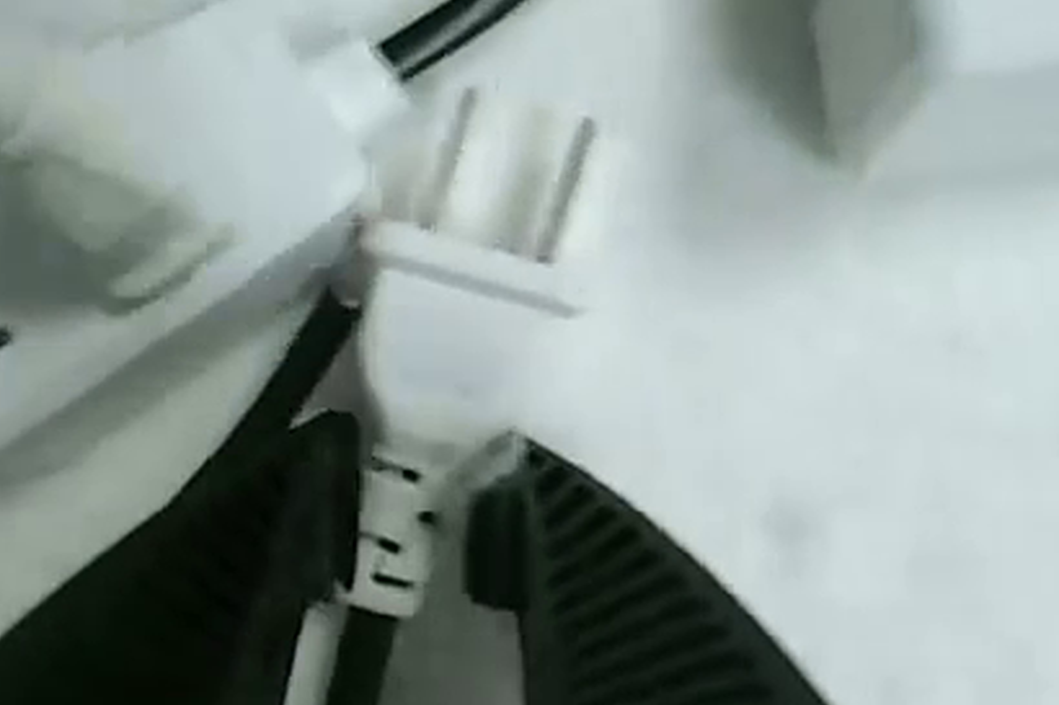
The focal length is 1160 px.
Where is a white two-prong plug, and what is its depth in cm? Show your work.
Location: (473, 293)
Opposite edges: (362, 347), (545, 364)
Apparent size = sqrt((545 - 362)^2 + (364 - 347)^2) = 184 px
Actual size ≈ 1.9 cm
Depth = focal length * actual size / apparent size = 1160 * 1.9 / 184 = 12.0 cm
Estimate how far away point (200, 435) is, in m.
0.127
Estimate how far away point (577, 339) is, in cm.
12.3
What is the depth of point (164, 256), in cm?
10.6
